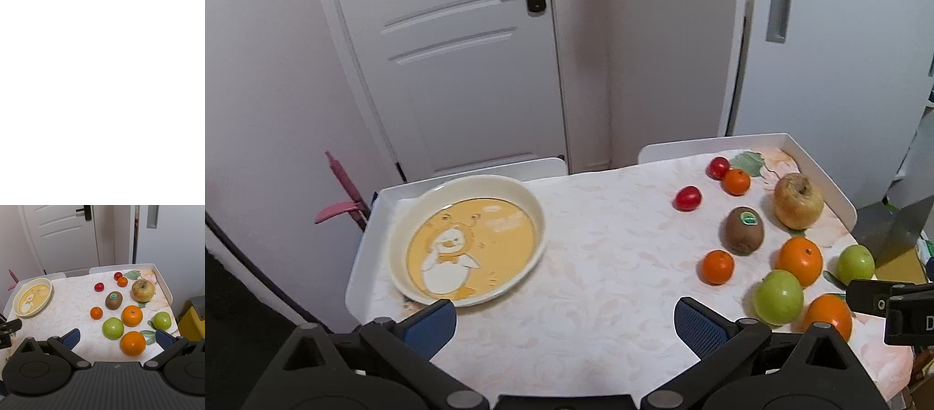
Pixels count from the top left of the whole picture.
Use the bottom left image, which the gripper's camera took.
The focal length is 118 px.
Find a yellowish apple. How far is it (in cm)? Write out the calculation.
Position in the image: (143, 290)
Edge pixels: (132, 284), (152, 296)
Span in the image = sqrt((152 - 132)^2 + (296 - 284)^2) = 23 px
Physical span: about 7.3 cm
Distance from the camera = focal length * physical span / span in the image = 118 * 7.3 / 23 = 37.5 cm
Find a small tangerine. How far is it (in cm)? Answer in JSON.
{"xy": [96, 313], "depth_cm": 33.1}
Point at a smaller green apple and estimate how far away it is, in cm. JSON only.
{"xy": [162, 321], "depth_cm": 29.0}
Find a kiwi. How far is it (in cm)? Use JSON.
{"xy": [114, 300], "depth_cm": 34.8}
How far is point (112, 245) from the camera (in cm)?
123.5
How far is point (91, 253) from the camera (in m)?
1.282
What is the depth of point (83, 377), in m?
0.045
